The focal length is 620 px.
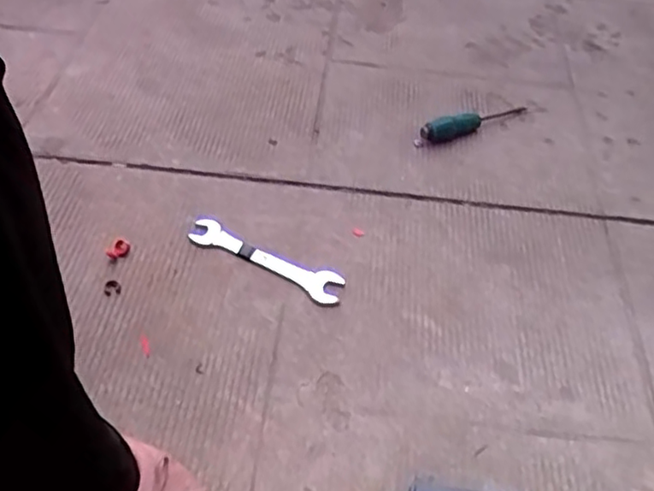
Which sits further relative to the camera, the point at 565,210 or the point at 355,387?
the point at 565,210

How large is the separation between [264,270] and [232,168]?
0.18 meters

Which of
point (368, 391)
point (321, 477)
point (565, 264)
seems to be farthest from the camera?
point (565, 264)

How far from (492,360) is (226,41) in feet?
2.23

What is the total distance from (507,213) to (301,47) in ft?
1.42

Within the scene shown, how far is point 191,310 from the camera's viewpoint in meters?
0.68

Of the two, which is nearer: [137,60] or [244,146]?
[244,146]

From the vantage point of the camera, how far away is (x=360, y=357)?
0.65m

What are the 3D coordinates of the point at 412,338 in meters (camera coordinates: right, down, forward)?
(0.093, 0.101, 0.676)

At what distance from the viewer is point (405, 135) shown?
34.54 inches

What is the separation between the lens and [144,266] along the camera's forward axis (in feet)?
2.34

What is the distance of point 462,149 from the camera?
90.3 centimetres

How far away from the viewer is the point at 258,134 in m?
0.87

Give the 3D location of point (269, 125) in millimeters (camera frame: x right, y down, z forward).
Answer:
(-82, -171, 884)

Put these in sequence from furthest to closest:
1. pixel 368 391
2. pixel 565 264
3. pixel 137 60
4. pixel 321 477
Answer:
pixel 137 60 > pixel 565 264 > pixel 368 391 > pixel 321 477

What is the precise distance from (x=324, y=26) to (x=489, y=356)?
64.1 centimetres

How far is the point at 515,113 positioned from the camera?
934 mm

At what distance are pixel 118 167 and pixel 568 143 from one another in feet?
2.03

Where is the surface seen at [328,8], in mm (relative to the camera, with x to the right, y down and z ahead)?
(3, -424, 1107)

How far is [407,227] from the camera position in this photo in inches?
30.40

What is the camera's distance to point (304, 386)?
0.63 m

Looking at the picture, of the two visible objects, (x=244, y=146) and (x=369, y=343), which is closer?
(x=369, y=343)

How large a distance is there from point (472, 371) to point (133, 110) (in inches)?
22.90
